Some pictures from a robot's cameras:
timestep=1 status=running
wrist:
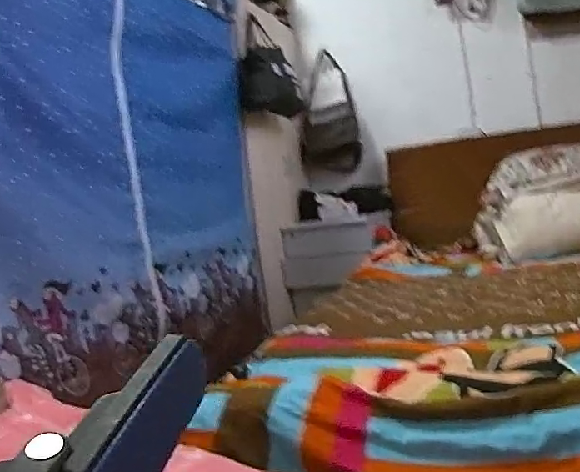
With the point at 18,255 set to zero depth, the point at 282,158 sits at 1.4 meters.
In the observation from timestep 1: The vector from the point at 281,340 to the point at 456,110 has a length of 1.8 meters.
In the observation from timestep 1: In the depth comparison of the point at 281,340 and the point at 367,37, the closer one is the point at 281,340.
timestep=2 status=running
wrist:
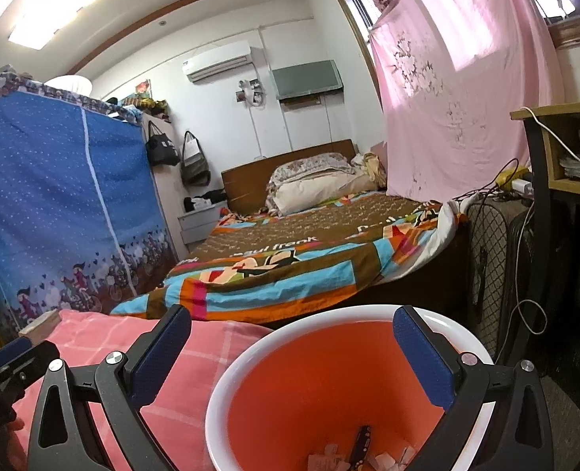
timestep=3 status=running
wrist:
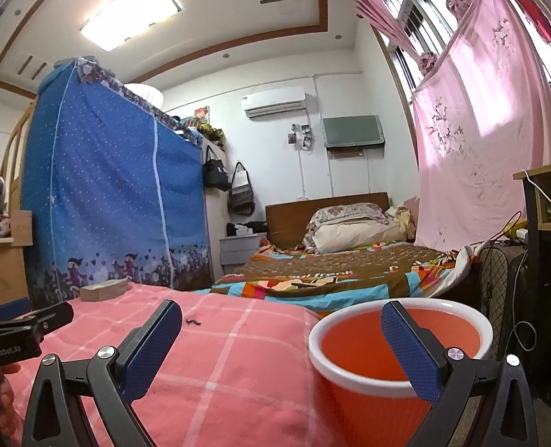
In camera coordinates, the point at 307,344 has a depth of 0.3 meters.
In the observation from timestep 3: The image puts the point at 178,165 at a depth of 1.7 meters.
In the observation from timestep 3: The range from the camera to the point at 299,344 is 0.3 meters.
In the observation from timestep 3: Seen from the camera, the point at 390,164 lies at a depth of 2.4 meters.
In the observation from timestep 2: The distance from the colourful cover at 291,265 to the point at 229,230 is 1.3 meters.
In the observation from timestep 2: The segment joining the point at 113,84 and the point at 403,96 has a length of 3.5 meters.
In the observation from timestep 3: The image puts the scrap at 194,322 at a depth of 0.3 meters.
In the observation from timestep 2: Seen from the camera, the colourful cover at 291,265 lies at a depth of 0.6 meters.
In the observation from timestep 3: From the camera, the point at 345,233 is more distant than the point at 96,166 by 1.1 meters.
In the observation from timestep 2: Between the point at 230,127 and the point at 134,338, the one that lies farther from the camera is the point at 230,127.
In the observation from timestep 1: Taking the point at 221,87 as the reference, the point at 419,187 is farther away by 0.5 meters.
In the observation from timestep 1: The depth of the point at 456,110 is 2.4 meters.
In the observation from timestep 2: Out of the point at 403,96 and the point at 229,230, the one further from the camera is the point at 229,230.
